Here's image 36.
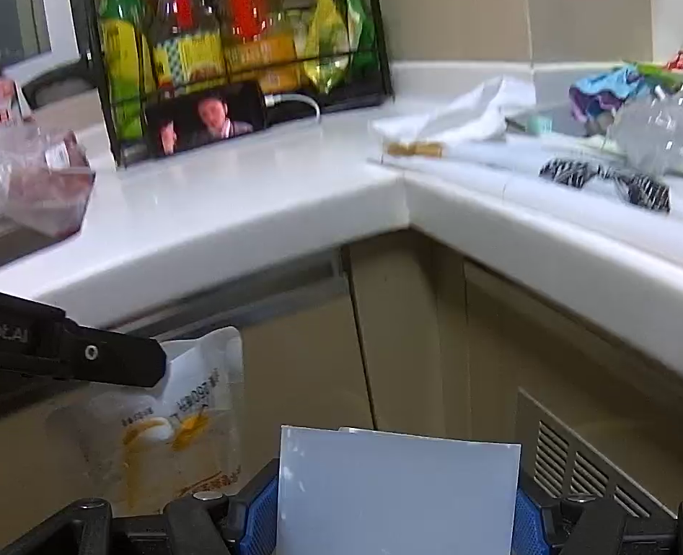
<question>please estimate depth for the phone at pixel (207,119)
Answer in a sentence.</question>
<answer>It's roughly 69.5 centimeters from the lens.</answer>
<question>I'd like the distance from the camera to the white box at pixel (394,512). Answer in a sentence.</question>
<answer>It's 11.1 centimeters away.</answer>
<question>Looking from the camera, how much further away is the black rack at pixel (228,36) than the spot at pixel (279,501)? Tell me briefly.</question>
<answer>by 59.4 centimeters</answer>
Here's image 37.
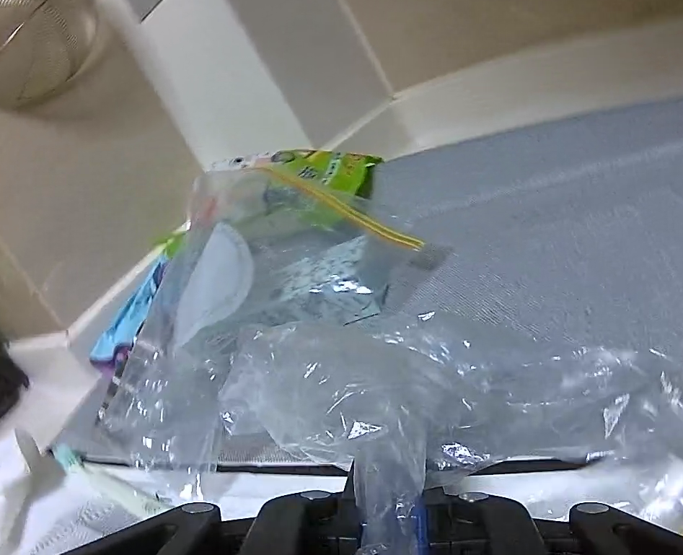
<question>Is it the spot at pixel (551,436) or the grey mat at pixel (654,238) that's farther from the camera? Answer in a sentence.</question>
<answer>The grey mat at pixel (654,238) is further away.</answer>
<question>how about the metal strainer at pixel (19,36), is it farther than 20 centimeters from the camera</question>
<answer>Yes.</answer>
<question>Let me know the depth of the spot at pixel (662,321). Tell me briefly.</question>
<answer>Roughly 16.0 centimeters from the viewpoint.</answer>
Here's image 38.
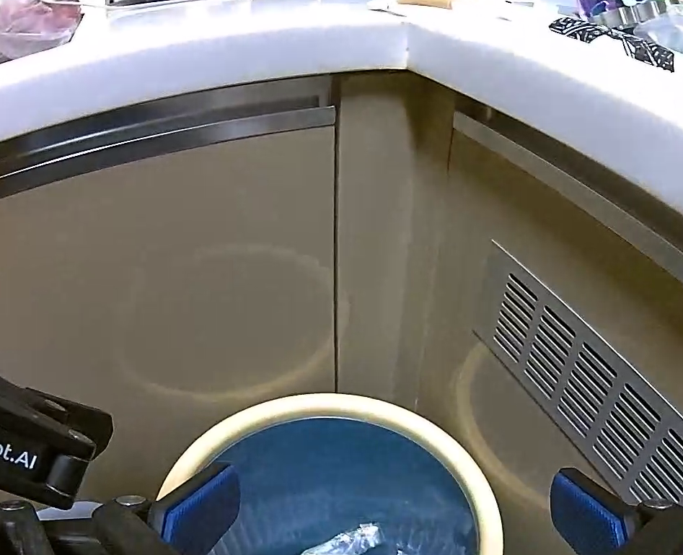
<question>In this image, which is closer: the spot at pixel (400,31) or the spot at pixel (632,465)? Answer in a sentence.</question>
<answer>It's the spot at pixel (632,465).</answer>
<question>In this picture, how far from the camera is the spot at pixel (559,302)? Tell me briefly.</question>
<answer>About 31.4 centimeters from the camera.</answer>
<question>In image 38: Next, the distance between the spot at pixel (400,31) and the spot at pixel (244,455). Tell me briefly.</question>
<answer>Just about 40.0 centimeters.</answer>
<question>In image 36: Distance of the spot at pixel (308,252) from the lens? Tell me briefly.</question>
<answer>Somewhere near 37.1 centimeters.</answer>
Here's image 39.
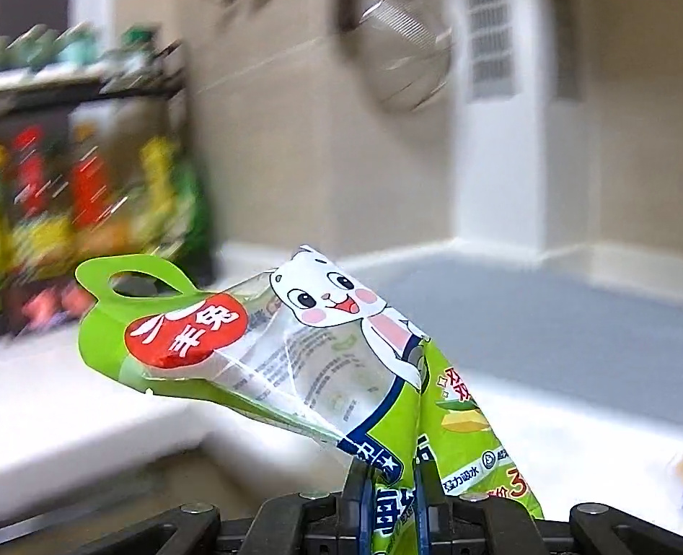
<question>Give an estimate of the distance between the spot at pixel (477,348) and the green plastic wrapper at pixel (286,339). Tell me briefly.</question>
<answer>approx 37.4 centimeters</answer>
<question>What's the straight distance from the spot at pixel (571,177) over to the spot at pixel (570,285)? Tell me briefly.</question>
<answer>Somewhere around 18.2 centimeters.</answer>
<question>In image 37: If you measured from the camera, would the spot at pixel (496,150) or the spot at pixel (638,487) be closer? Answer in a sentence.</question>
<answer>The spot at pixel (638,487) is closer.</answer>
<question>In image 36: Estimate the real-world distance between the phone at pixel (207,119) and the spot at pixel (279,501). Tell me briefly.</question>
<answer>roughly 65.9 centimeters</answer>
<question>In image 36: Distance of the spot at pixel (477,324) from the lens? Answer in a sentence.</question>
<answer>I'd estimate 38.3 centimeters.</answer>
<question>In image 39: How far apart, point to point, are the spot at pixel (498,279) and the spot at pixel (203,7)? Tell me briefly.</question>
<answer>~67.6 centimeters</answer>
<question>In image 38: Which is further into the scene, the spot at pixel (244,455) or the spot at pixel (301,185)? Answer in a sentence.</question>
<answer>I'd go with the spot at pixel (244,455).</answer>
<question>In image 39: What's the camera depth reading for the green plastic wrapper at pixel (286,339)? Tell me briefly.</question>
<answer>Depth: 14.8 centimeters.</answer>
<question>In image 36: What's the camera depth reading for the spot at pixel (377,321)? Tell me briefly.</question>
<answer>About 42.6 centimeters.</answer>
